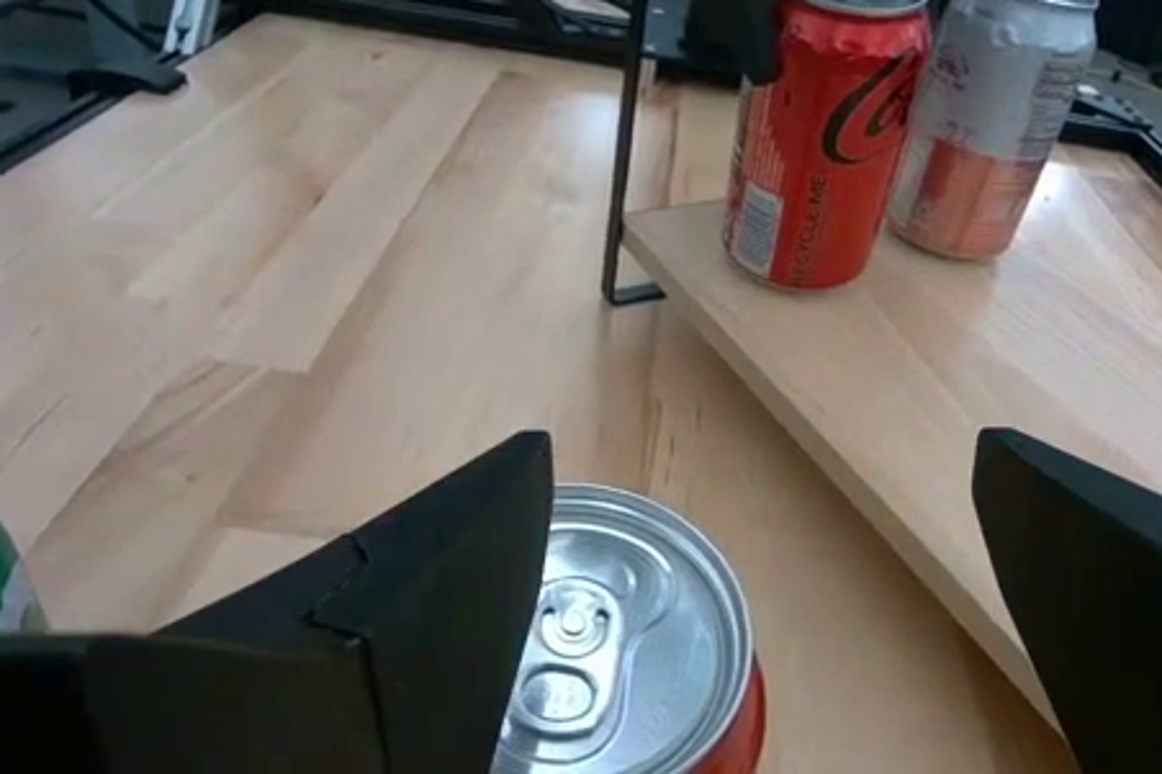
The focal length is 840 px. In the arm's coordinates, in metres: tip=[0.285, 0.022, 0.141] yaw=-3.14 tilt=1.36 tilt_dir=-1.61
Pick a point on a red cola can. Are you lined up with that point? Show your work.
Red cola can: pixel (829, 117)
Where the gripper would land if lowered straight down: (731, 627)
Gap right in the picture ≈ 0.041 m
Gap up in the picture ≈ 0.217 m
Picture right, in the arm's axes = (cos(yaw), sin(yaw)) = (cos(-3.14), sin(-3.14)) = (-1.000, -0.002)
Picture up, in the arm's axes = (-sin(yaw), cos(yaw)) = (0.002, -1.000)
Move = gap right · picture right + gap up · picture up = 0.041 · (-1.000, -0.002) + 0.217 · (0.002, -1.000) = (-0.041, -0.217) m
Goal = tip + move = (0.285, 0.022) + (-0.041, -0.217) = (0.244, -0.195) m
Distance to move = √((-0.041)² + (-0.217)²) = 0.221 m
Lined up (within 0.02 m)? 0.221 ≥ 0.02, so no
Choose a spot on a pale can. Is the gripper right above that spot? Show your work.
Pale can: pixel (991, 114)
Where the gripper would land if lowered straight down: (731, 627)
Gap right in the picture ≈ 0.120 m
Gap up in the picture ≈ 0.268 m
Picture right, in the arm's axes = (cos(yaw), sin(yaw)) = (cos(-3.14), sin(-3.14)) = (-1.000, -0.002)
Picture up, in the arm's axes = (-sin(yaw), cos(yaw)) = (0.002, -1.000)
Move = gap right · picture right + gap up · picture up = 0.120 · (-1.000, -0.002) + 0.268 · (0.002, -1.000) = (-0.119, -0.268) m
Goal = tip + move = (0.285, 0.022) + (-0.119, -0.268) = (0.166, -0.246) m
Distance to move = √((-0.119)² + (-0.268)²) = 0.293 m
Lined up (within 0.02 m)? 0.293 ≥ 0.02, so no
